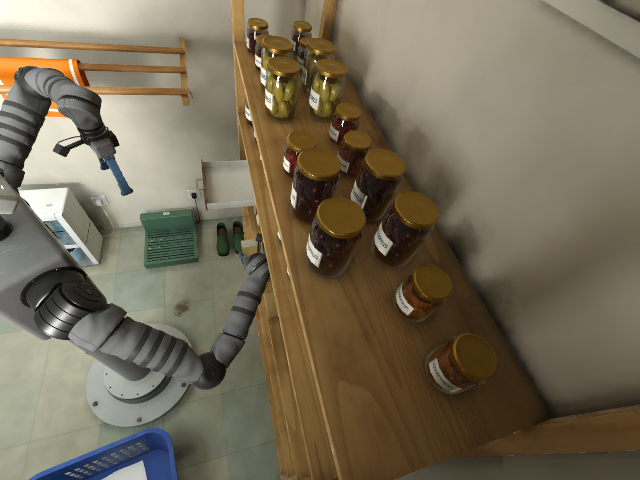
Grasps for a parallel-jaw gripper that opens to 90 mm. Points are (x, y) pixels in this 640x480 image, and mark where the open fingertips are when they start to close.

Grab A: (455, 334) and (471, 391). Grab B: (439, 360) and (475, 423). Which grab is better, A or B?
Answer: A

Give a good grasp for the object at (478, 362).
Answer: [[446, 334], [482, 390]]

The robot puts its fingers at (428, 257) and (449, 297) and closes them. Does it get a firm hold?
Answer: No

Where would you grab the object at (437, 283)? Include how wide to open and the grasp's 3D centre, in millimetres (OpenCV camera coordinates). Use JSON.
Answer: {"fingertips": [[405, 272], [445, 308]], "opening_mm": 88, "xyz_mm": [184, 88, 540]}

